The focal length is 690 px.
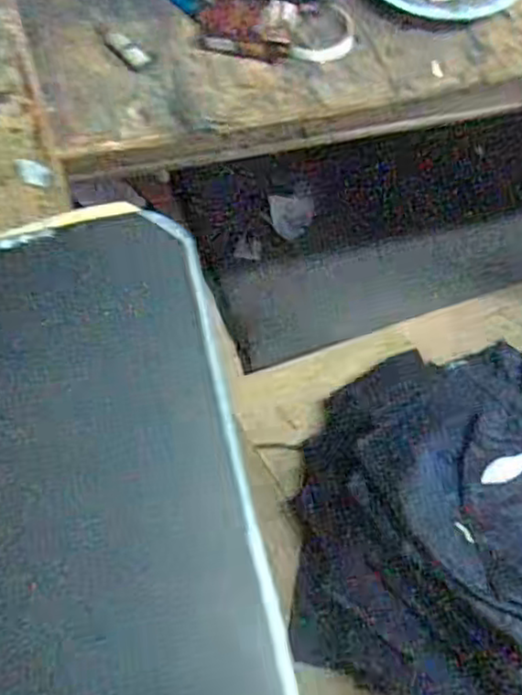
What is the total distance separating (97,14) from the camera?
0.74 metres

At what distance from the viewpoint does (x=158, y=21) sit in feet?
2.39

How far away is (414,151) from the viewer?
1.19 meters

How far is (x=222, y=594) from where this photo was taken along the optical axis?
19.50 inches

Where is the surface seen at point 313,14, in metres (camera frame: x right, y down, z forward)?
(0.058, -0.368, 0.742)

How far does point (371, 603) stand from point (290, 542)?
183 millimetres

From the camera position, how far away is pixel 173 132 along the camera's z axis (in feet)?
2.23

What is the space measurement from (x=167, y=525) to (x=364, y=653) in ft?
2.90

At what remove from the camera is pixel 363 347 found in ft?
4.87

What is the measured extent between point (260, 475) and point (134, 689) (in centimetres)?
88.9

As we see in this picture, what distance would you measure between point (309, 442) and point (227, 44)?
0.84 m

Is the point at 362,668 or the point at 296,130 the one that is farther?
the point at 362,668

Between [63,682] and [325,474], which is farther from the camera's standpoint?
[325,474]

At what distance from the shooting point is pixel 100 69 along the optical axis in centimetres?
68.8

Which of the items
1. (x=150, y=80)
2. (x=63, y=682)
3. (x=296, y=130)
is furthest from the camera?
(x=296, y=130)

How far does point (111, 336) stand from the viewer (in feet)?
1.83

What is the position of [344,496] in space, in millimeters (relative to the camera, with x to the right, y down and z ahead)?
(162, 286, 1329)

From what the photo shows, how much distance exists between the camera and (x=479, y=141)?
45.82 inches

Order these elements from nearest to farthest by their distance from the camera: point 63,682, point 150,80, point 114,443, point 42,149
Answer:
point 63,682
point 114,443
point 42,149
point 150,80

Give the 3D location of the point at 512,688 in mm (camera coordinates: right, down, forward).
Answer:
(435, 589, 1193)

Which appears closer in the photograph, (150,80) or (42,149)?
(42,149)

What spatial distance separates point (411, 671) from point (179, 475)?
919 millimetres

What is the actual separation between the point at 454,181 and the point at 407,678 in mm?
893
